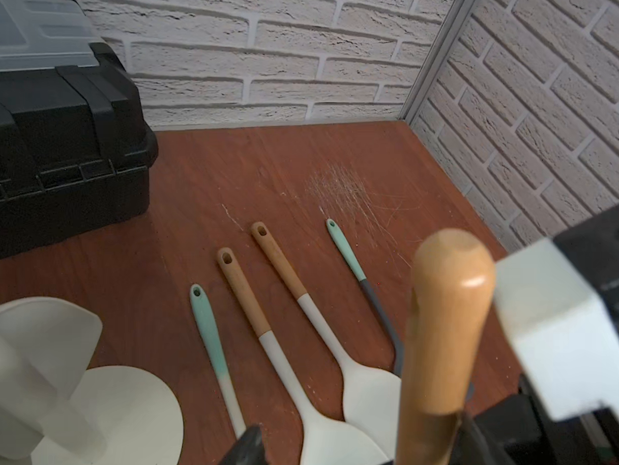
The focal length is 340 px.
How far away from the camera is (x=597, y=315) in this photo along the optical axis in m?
0.063

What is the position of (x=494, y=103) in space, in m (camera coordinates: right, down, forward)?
(0.375, -0.244, 0.646)

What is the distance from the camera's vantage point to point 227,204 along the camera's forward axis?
0.532 meters

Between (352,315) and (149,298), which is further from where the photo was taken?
(352,315)

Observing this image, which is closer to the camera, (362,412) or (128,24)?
(362,412)

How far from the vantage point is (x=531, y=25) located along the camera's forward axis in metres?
0.558

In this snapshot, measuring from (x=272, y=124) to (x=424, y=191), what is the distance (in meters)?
0.329

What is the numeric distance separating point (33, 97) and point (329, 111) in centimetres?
52.1

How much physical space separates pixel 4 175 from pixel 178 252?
172 mm

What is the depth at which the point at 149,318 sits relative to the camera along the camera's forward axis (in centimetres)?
41.2

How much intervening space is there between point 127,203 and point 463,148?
64.1 centimetres

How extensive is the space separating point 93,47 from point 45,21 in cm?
4.6

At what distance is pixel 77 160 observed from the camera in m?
0.368

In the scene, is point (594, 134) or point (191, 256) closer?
point (191, 256)

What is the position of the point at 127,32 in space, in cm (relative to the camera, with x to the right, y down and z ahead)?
(-23.2, -24.5, 50.3)

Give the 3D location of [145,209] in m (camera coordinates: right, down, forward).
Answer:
(-0.202, -0.026, 0.476)

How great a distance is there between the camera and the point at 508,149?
0.635 meters

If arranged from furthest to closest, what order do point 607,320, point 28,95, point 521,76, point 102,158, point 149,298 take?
1. point 521,76
2. point 149,298
3. point 102,158
4. point 28,95
5. point 607,320

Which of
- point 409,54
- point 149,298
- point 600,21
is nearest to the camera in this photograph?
point 149,298

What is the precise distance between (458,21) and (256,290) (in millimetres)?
634

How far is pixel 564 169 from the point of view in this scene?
0.549m

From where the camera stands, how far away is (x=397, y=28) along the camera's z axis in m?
0.656

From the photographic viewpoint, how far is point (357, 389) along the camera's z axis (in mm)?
402
